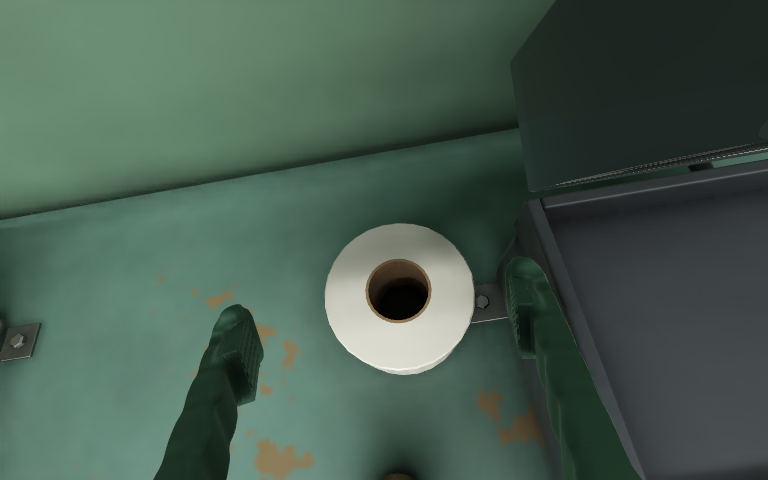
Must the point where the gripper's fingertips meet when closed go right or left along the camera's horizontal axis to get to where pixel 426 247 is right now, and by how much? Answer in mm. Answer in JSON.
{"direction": "right", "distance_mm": 31}

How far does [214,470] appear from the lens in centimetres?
9.9

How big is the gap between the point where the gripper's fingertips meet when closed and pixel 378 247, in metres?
0.072

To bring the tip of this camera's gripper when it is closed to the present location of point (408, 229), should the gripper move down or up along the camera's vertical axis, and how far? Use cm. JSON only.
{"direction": "up", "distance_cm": 4.2}

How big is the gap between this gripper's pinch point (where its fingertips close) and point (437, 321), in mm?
56

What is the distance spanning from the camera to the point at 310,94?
0.284 m

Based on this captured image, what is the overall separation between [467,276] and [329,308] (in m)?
0.093

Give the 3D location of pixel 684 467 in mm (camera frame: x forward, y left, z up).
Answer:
(150, -132, -100)

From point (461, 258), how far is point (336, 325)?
94 mm

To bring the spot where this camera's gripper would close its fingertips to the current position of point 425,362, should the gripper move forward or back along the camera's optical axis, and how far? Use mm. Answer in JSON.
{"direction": "forward", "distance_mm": 32}

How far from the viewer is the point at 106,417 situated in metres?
0.269

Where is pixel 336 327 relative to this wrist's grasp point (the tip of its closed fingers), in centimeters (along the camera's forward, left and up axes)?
(4.6, 2.9, -2.1)

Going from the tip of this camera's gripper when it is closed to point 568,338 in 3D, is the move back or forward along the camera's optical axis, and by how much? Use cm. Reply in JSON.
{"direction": "back", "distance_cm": 6.4}

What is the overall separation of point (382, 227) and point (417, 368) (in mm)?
98

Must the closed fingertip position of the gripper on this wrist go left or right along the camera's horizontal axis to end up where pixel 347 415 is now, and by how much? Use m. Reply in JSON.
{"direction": "left", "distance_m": 0.025}

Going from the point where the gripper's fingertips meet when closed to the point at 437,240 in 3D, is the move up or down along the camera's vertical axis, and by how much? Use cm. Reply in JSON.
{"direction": "up", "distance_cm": 3.5}

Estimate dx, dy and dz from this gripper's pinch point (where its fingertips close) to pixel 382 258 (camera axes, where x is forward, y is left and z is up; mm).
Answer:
(62, -1, 22)

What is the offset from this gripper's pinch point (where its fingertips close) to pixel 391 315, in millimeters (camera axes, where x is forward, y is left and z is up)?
(105, -8, -27)

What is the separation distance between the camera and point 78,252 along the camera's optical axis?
1.103 ft

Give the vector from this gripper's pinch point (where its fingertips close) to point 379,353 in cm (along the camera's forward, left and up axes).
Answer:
(3.7, 0.1, -3.5)
